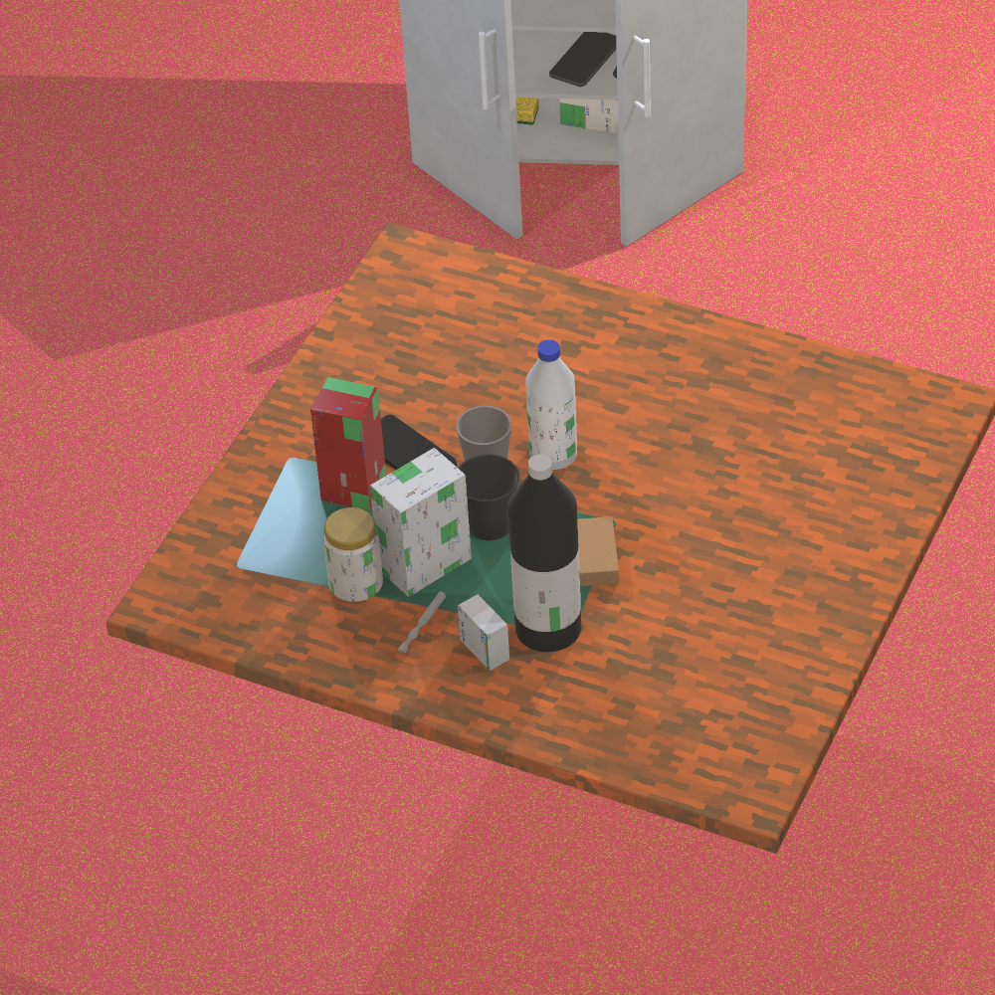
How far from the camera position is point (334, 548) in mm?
4436

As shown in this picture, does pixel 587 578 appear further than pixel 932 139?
No

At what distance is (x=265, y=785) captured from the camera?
5.23 metres

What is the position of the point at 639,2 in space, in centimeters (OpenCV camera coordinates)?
(24.0, -83.7, 569.4)

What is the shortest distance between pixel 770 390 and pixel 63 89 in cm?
217.7

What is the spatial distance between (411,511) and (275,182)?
6.376 feet

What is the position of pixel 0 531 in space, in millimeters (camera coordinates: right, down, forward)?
(-831, 57, 5636)

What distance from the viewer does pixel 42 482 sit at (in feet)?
18.74

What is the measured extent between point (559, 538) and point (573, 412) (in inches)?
14.56

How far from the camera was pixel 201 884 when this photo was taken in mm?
5104

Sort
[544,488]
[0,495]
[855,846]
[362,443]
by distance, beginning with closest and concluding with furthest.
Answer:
1. [544,488]
2. [362,443]
3. [855,846]
4. [0,495]

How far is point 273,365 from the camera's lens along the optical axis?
19.310 feet

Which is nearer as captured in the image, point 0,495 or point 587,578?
point 587,578

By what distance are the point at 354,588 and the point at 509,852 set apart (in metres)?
0.80

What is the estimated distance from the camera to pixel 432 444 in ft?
15.39

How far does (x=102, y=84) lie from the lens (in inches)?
253.80

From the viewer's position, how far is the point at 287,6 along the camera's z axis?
21.616ft
